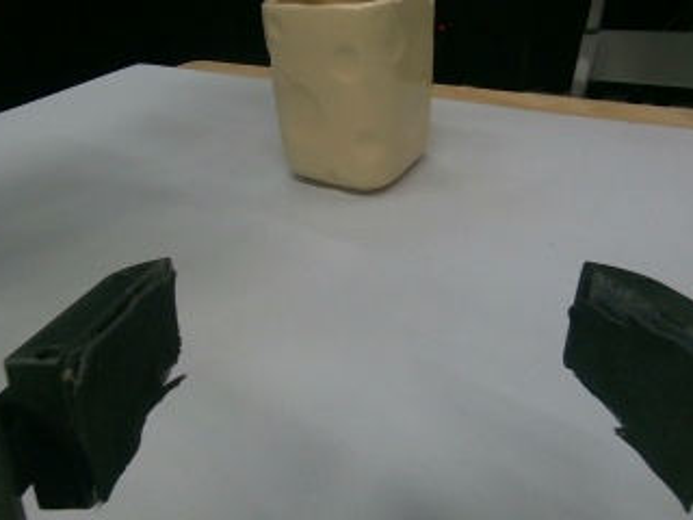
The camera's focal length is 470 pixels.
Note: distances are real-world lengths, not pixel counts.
Query: Straight-line distance, pixel <118, 289> to pixel <167, 237>?
Result: Straight line: 21.7 cm.
Query: camera distance: pixel <393, 371> less than pixel <167, 237>? Reply YES or NO.
Result: YES
Query: Give the depth of pixel <118, 289> relative to the camera.
Result: Looks like 7.7 cm.
